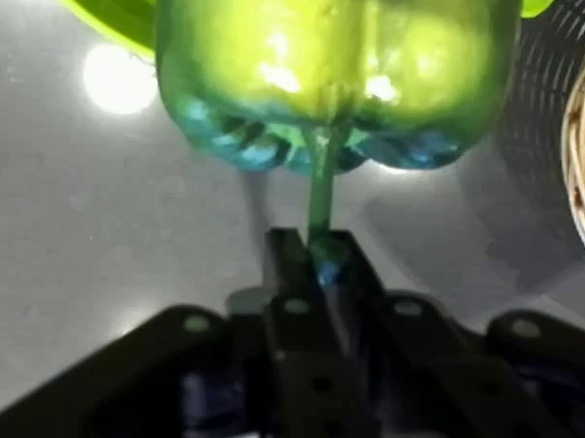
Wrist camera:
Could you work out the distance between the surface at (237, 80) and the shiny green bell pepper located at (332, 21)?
approximately 2.1 centimeters
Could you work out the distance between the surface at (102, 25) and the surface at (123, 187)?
approximately 12.6 centimeters
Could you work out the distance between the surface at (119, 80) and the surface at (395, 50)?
approximately 20.8 centimeters
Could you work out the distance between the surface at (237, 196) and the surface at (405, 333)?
approximately 22.8 centimeters
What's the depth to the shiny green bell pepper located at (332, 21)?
approximately 13.5 centimeters
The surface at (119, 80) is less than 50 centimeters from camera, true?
yep
